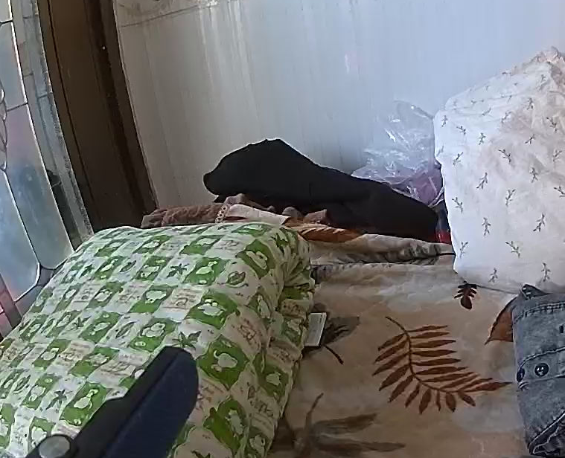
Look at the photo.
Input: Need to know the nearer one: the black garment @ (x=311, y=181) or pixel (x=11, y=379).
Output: pixel (x=11, y=379)
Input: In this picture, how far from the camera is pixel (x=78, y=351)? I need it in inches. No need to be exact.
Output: 16 in
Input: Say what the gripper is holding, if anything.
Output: Nothing visible
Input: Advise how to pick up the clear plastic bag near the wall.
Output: Pinch a gathered part of the plastic gently and lift slowly so that it doesn't tear.
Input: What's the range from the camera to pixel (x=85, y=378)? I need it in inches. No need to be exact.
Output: 14 in
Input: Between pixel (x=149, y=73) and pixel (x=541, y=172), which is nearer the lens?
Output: pixel (x=541, y=172)
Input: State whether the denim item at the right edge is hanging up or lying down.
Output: Lying down
